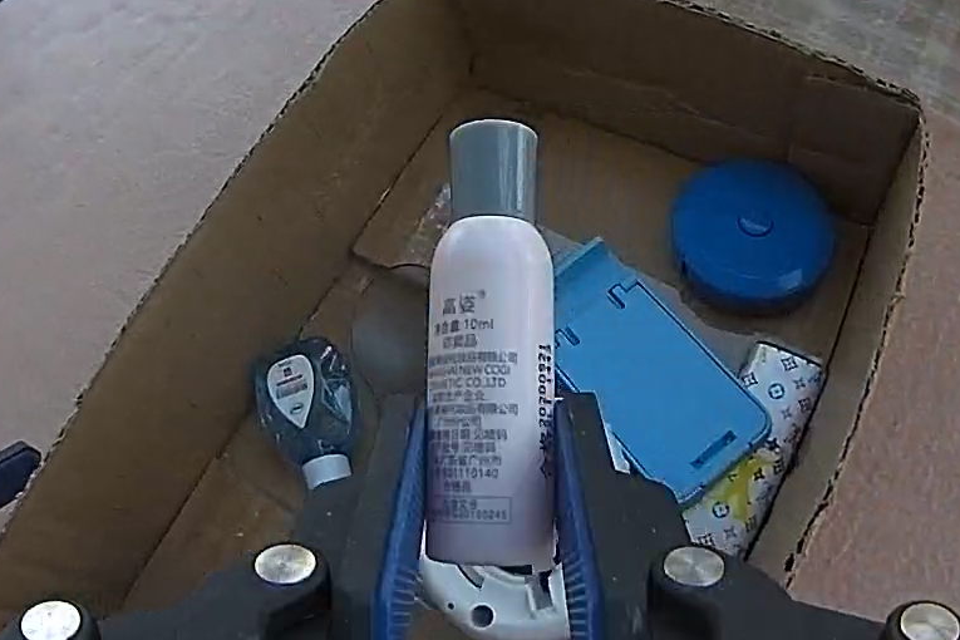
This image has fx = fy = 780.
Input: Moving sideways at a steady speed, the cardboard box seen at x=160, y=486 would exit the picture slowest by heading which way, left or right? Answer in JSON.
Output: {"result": "right"}
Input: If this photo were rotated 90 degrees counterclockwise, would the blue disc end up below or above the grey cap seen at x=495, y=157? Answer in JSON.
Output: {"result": "above"}
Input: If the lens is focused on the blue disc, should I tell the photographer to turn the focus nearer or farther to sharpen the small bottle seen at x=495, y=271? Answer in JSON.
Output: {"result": "nearer"}
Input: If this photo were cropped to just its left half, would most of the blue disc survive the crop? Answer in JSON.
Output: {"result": "no"}
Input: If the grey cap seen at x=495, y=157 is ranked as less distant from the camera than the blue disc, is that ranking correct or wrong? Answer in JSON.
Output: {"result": "correct"}
